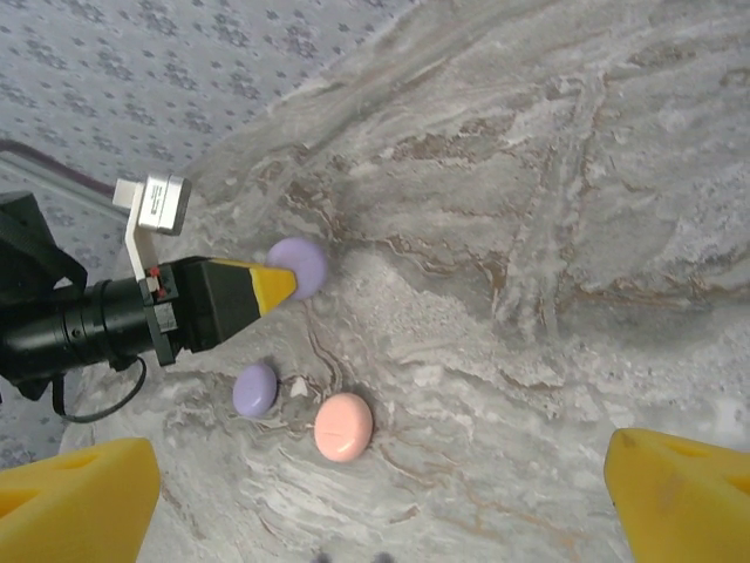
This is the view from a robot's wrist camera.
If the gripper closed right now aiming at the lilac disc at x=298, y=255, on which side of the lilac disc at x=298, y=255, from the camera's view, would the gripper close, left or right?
Right

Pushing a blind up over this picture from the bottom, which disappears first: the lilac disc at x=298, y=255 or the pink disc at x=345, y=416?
The pink disc

